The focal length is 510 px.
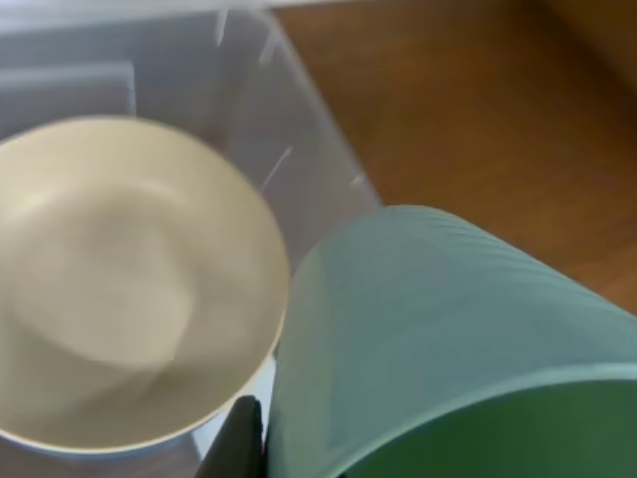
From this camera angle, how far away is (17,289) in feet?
0.950

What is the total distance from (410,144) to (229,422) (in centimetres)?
48.2

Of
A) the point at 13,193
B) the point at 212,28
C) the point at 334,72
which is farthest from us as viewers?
the point at 334,72

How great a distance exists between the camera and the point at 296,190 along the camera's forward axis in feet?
1.145

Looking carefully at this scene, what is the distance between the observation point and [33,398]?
0.837 feet

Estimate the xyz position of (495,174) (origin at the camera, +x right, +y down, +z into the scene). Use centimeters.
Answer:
(18.5, -6.8, 55.4)

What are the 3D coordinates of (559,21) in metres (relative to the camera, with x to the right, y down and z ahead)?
(0.365, -0.331, 0.803)

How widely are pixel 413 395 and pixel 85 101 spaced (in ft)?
1.107

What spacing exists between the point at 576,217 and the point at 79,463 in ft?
1.713

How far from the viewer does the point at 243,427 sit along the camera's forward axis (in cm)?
7.8

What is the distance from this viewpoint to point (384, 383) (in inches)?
2.74

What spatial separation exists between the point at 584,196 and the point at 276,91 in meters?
0.406

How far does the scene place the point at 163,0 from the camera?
0.492 metres

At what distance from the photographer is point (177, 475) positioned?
0.300 meters

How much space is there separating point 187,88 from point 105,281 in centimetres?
15.7

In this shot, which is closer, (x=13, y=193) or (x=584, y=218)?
(x=13, y=193)

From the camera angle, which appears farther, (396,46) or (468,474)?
(396,46)

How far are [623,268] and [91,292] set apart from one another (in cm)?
51.1

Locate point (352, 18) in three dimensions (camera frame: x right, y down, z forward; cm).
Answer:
(4.0, -26.7, 62.1)

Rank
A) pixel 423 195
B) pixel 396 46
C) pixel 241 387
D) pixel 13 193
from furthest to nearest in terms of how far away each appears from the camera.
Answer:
pixel 396 46 → pixel 423 195 → pixel 13 193 → pixel 241 387

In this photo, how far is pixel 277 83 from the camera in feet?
1.126

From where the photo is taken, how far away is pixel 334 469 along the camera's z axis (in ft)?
0.203

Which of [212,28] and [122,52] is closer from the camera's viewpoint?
[122,52]
